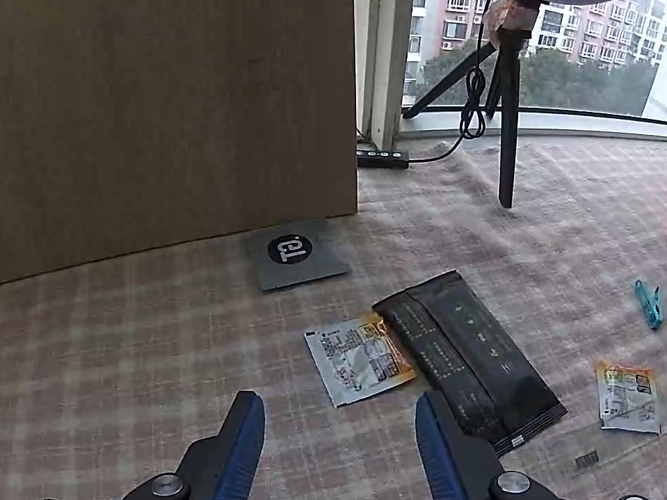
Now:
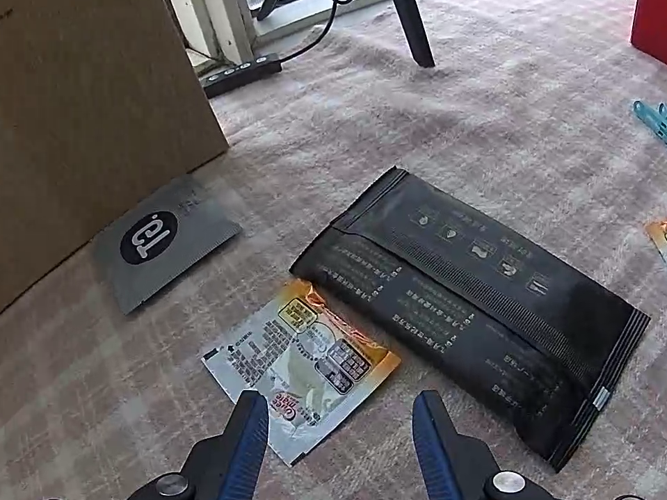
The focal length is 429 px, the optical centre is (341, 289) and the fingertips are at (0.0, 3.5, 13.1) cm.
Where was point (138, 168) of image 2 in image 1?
[296, 200]
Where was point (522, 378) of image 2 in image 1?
[476, 408]
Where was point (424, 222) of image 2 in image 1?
[458, 310]
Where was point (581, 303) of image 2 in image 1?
[527, 387]
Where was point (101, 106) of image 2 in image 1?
[291, 150]
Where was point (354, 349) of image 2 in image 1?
[394, 361]
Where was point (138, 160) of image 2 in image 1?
[299, 195]
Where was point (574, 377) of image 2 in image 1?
[505, 422]
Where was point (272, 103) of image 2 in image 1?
[394, 191]
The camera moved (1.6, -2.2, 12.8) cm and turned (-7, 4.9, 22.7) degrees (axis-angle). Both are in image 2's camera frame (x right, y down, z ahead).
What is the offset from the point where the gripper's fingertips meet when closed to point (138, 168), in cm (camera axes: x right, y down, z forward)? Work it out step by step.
Match in image 1: (296, 200)
Lens distortion: too large to triangulate
Depth ≈ 23.2 cm
Right of the camera ≈ -12.4 cm
Down from the camera ≈ -7.4 cm
Offset = (right, down, depth) - fingertips = (-12.4, -7.4, 23.2) - (0.0, 3.5, 13.1) = (-12.4, -10.9, 10.1) cm
Would closing now pinch that exact spot? no
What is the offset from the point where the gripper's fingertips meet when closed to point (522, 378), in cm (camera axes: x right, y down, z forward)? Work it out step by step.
Match in image 1: (476, 408)
Lens distortion: significant, but it mostly cancels in the depth
With the camera's turn undone = (476, 408) rotated by (7, -4.9, -22.7) degrees = (459, 301)
Shift in y = 301 - 378 = -77 px
Pixels from centre = 301 - 289 = 12 px
Depth = (focal length × move down - pixels from centre × move ahead) / shift = (429 × (-2.2) - 12 × 12.8) / (-77) = (-943.8 - 153.6) / (-77) = -1097.4 / (-77) = 14.3 cm
Right of the camera ≈ 6.6 cm
Down from the camera ≈ 3.2 cm
Offset = (right, down, depth) - fingertips = (6.6, 3.2, 14.3) - (0.0, 3.5, 13.1) = (6.6, -0.3, 1.2) cm
Would closing now pinch that exact spot? no
